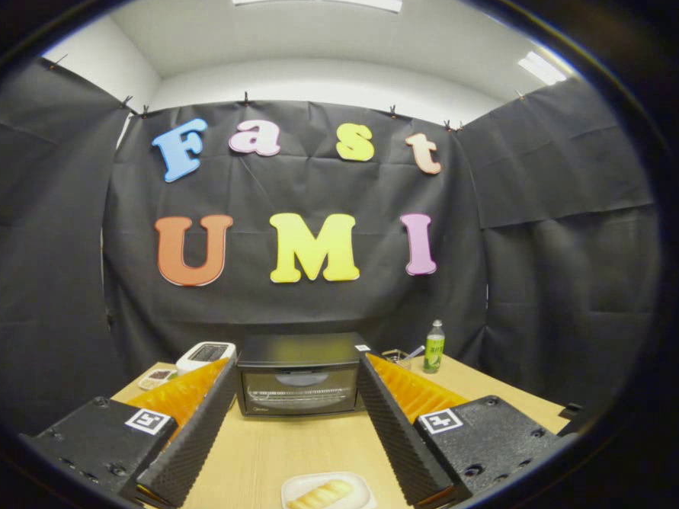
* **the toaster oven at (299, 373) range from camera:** 44 centimetres
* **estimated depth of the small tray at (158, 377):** 52 centimetres
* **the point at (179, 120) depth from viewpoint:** 87 centimetres
